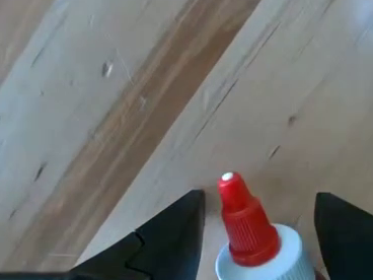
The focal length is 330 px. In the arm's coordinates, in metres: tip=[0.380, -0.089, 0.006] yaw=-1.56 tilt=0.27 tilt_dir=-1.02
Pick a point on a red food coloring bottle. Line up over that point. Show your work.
Red food coloring bottle: pixel (264, 271)
Spot straight below the gripper: (265, 209)
Error right in the image ≈ -0.006 m
Error up in the image ≈ -0.011 m
Image right, in the arm's axes = (cos(yaw), sin(yaw)) = (cos(-1.56), sin(-1.56)) = (0.011, -1.000)
Image up, in the arm's axes = (-sin(yaw), cos(yaw)) = (1.000, 0.011)
Move = error right · image right + error up · image up = -0.006 · (0.011, -1.000) + (-0.011) · (1.000, 0.011) = (-0.011, 0.006) m
New position = tip + move = (0.380, -0.089) + (-0.011, 0.006) = (0.369, -0.083) m
Length of the move = √((-0.011)² + 0.006²) = 0.013 m
Already lined up (within 0.02 m)? 0.013 < 0.02, so yes
